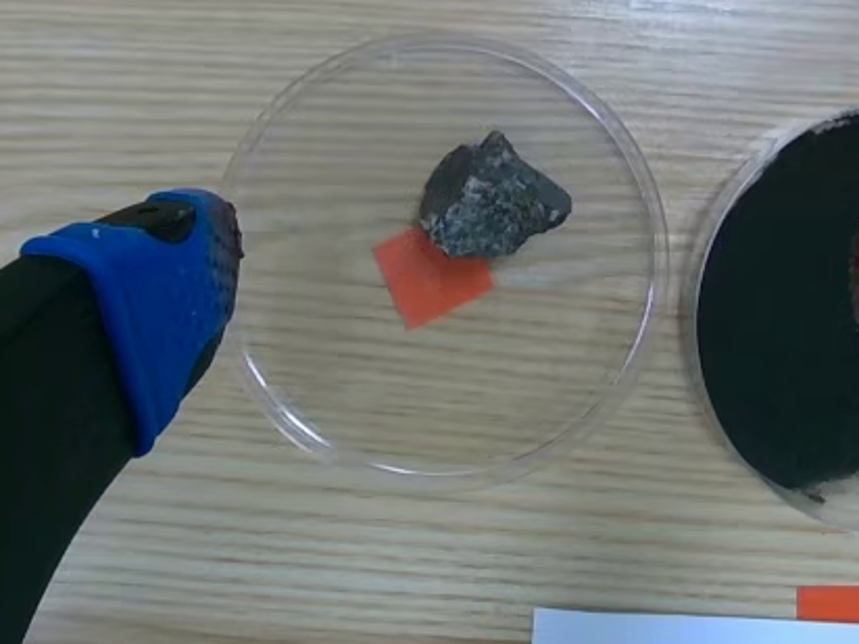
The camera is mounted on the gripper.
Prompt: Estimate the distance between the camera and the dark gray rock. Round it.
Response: Around 0.16 m.

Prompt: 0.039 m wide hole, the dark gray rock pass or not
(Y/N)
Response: Y.

